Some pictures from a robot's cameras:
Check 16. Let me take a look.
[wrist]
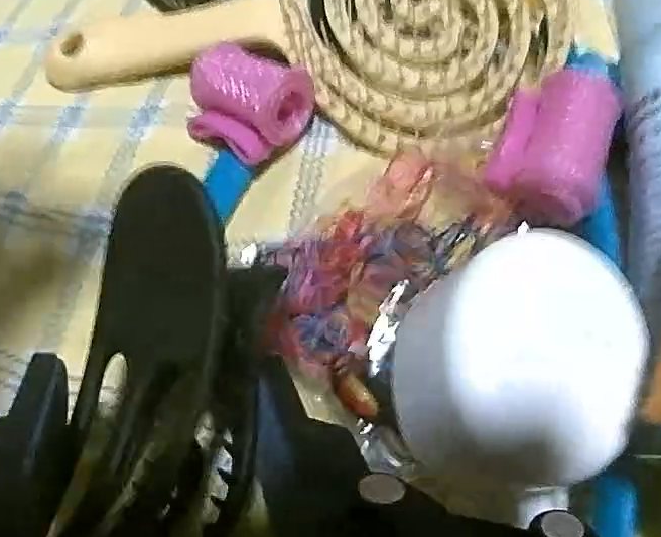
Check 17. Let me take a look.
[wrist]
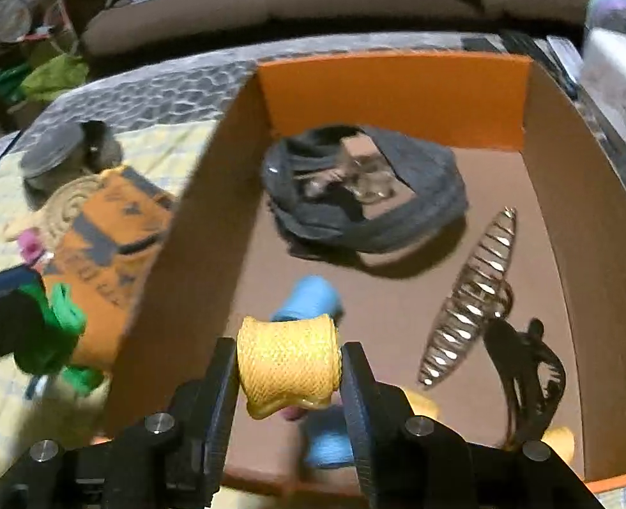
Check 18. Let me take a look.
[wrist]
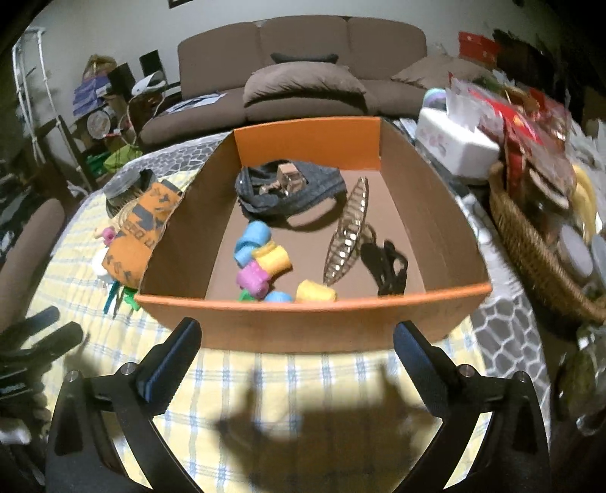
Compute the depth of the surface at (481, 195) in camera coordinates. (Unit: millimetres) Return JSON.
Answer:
{"value_mm": 324}
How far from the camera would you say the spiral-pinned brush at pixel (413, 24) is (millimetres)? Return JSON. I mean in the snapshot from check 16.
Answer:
{"value_mm": 163}
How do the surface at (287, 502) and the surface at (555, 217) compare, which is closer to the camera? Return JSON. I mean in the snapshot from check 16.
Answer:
{"value": "surface at (287, 502)"}
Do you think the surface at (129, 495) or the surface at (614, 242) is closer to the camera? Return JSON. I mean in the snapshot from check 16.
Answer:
{"value": "surface at (129, 495)"}
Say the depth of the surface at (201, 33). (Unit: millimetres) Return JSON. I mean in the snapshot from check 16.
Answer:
{"value_mm": 167}
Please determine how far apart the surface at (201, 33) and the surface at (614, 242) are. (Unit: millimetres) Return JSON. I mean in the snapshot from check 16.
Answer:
{"value_mm": 124}
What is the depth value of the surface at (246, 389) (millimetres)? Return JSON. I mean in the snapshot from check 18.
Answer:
{"value_mm": 182}
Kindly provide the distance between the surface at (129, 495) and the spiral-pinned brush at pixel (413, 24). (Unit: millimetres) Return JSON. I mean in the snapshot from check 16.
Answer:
{"value_mm": 137}
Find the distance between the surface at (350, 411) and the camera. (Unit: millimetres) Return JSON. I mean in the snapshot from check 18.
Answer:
{"value_mm": 162}
